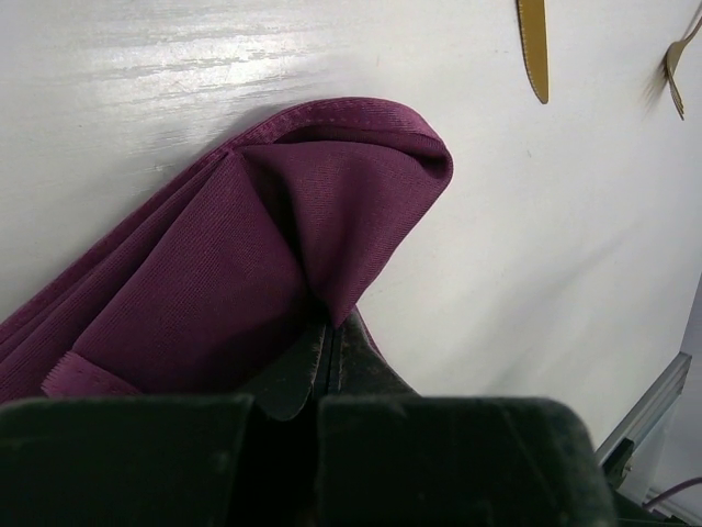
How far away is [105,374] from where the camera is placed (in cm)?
10.6

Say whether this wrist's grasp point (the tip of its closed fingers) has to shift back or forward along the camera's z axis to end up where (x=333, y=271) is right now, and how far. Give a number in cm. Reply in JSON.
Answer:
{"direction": "back", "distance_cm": 2.0}

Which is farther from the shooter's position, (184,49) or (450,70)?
(450,70)

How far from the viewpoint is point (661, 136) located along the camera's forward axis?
0.317 metres

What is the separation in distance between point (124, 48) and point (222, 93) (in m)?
0.024

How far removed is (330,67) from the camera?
0.129 meters

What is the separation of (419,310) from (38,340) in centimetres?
13.8

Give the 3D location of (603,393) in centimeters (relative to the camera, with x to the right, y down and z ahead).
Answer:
(24.5, 12.1, 41.7)

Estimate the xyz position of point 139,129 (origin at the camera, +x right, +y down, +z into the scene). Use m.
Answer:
(-0.051, -0.033, 0.101)

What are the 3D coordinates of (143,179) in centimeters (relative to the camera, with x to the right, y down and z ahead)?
(-5.2, -2.2, 10.5)

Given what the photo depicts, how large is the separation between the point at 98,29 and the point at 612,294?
38.1cm

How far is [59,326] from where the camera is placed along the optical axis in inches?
3.94

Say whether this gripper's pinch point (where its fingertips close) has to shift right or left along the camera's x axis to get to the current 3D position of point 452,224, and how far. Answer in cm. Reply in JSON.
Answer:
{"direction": "right", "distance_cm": 4.9}

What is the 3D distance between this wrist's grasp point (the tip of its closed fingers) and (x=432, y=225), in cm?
6.1

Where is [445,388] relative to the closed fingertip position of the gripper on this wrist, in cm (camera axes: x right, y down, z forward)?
(5.4, 4.6, 7.6)

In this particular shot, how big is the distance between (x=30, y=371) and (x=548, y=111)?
230 millimetres

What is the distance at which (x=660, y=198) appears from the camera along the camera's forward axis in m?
0.357

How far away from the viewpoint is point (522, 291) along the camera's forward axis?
0.249 m

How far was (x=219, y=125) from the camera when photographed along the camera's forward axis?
11.3 cm

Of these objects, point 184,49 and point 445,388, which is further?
point 445,388

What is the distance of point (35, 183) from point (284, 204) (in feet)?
0.192

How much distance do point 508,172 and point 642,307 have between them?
30.7 centimetres

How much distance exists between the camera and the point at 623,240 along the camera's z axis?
0.330 meters

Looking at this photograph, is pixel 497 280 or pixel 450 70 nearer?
pixel 450 70

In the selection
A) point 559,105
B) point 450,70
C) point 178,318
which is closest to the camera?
point 178,318

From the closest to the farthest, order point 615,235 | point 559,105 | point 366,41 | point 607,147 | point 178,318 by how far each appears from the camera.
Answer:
point 178,318
point 366,41
point 559,105
point 607,147
point 615,235

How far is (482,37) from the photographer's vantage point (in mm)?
167
